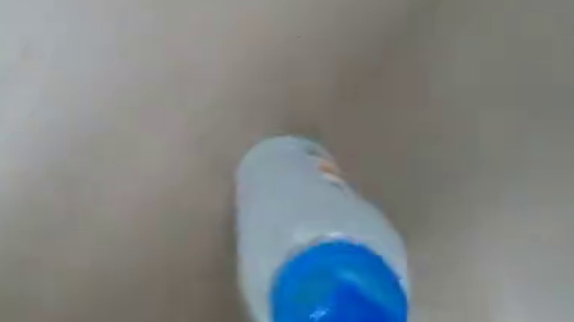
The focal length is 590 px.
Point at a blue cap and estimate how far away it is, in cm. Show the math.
Location: (339, 303)
Edge pixels: (273, 312), (408, 303)
Span in the image = √((408 - 273)² + (312 - 303)²) = 135 px
Physical span ≈ 5.7 cm
Distance = focal length · physical span / span in the image = 590 · 5.7 / 135 = 24.9 cm
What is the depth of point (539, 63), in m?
0.488
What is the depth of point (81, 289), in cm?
53.3
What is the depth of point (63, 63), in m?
0.492
